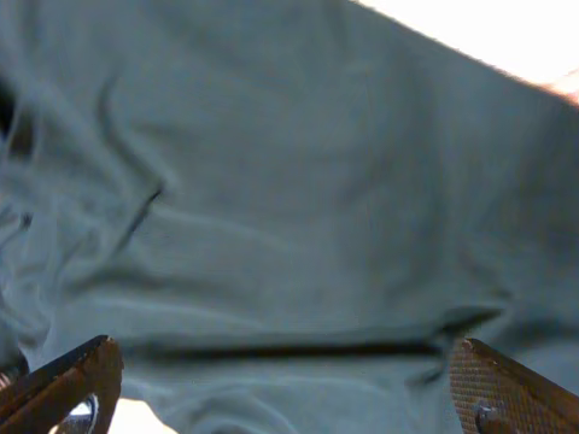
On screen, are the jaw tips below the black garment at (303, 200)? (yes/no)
Yes.
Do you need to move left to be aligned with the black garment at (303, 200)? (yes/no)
No
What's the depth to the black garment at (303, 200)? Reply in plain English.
About 9.2 inches.
